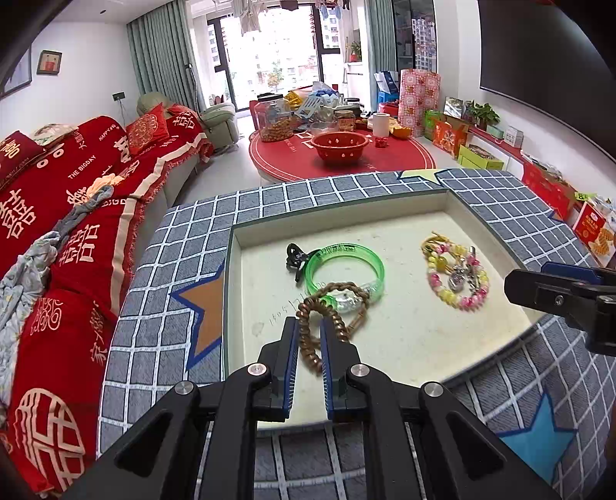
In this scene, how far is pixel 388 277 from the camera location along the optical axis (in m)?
0.226

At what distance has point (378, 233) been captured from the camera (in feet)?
0.895

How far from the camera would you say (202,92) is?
2.292m

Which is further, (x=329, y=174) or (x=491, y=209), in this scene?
(x=329, y=174)

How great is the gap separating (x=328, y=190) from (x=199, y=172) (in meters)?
2.062

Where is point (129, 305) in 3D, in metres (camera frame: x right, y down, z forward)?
(-0.230, 0.054, 0.233)

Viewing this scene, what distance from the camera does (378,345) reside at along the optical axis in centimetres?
18.1

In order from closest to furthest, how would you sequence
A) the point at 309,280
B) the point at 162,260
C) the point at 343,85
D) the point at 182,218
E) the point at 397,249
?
the point at 309,280 < the point at 397,249 < the point at 162,260 < the point at 182,218 < the point at 343,85

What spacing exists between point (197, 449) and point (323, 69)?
496.8 centimetres

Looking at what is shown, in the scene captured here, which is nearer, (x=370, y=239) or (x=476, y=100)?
(x=370, y=239)

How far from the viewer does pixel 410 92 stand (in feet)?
5.852

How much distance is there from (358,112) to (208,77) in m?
3.493

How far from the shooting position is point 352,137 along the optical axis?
71.5 centimetres

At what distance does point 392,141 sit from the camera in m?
0.834

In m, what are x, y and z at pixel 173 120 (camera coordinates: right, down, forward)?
(-1.142, -1.187, 1.468)

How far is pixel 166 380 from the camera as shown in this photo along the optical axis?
0.173 m

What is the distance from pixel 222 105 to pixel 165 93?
87.7 centimetres

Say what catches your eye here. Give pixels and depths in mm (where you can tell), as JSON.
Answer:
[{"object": "black clip", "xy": [294, 257], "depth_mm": 234}, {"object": "round red table", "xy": [292, 157], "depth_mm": 781}, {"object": "brown chain bracelet", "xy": [303, 327]}, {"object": "shallow white tray", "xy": [346, 217], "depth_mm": 279}, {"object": "red-covered sofa", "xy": [77, 200]}, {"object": "green bangle", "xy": [348, 249]}]
